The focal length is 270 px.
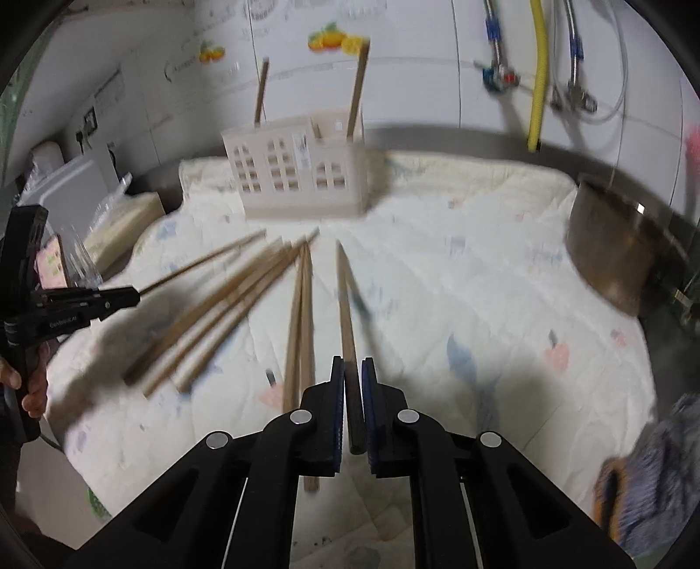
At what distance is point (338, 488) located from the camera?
0.394 ft

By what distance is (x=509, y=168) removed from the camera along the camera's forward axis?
327mm

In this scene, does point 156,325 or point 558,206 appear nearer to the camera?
point 156,325

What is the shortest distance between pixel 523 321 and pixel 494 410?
8.8 cm

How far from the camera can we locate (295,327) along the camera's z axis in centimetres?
20.9

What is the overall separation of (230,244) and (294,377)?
0.24m

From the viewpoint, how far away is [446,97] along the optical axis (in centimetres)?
30.8

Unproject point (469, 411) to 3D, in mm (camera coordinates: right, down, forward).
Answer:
(74, 71, 144)

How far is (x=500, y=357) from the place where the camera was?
0.17m

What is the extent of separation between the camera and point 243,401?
0.544ft

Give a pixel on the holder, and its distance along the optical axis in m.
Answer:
(298, 176), 0.313 m

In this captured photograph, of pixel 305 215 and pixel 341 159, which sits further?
pixel 305 215

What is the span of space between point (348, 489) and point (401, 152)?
1.373 feet

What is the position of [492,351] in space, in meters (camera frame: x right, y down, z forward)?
(0.105, 0.039, 0.174)

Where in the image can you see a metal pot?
(626, 248)

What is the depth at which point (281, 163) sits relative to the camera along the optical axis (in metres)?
0.30

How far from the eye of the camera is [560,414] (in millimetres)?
127

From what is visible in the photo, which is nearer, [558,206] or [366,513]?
[366,513]

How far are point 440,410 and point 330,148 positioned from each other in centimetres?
28.8
